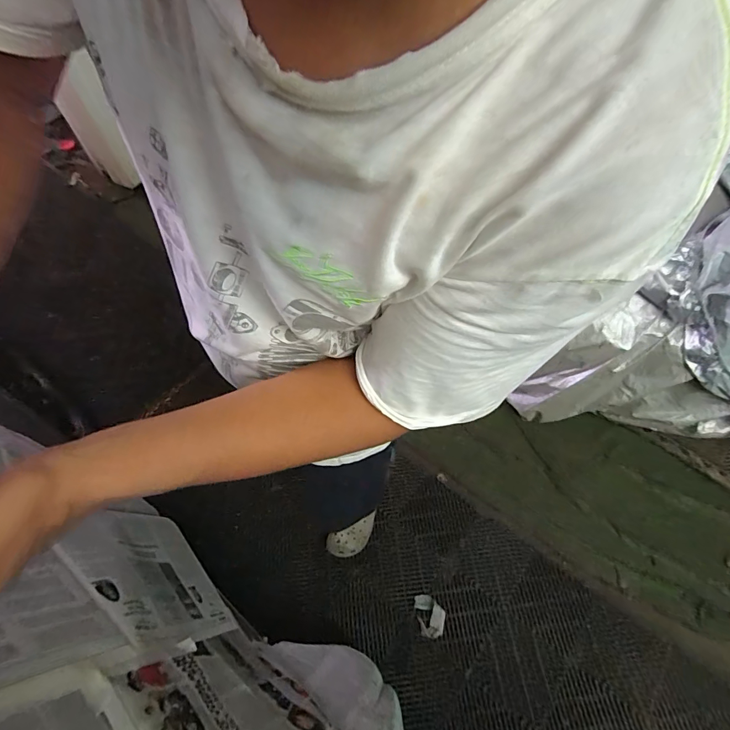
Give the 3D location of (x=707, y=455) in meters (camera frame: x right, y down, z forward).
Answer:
(1.252, 0.333, 1.417)

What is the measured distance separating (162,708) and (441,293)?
46.5cm

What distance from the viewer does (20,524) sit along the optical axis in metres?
0.203

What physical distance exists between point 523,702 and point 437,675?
0.233 metres

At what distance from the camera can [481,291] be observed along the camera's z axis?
0.214m

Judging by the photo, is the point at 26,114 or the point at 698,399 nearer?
the point at 26,114

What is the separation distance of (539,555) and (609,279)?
1.353 m

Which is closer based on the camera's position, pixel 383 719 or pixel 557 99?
pixel 557 99

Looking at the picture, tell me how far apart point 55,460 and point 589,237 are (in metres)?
0.314

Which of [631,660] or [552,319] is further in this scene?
[631,660]

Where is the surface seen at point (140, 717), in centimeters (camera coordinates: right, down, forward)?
(-20.4, 31.9, 34.0)

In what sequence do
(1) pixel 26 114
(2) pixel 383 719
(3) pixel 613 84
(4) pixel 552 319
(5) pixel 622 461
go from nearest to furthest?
(3) pixel 613 84
(4) pixel 552 319
(1) pixel 26 114
(2) pixel 383 719
(5) pixel 622 461

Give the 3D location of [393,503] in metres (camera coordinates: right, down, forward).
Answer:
(0.099, 0.484, 1.338)

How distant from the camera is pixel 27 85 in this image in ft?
0.833

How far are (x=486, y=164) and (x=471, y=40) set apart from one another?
0.043 meters

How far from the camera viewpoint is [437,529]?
1300 millimetres

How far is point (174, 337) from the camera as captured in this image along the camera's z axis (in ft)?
6.480

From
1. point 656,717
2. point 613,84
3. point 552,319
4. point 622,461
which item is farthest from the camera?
point 622,461

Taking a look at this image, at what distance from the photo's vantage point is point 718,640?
1.099 metres

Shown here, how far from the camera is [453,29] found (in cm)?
14.7

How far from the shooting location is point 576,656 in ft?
3.570

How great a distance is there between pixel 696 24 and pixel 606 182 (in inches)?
1.96

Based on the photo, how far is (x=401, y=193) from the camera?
0.593ft
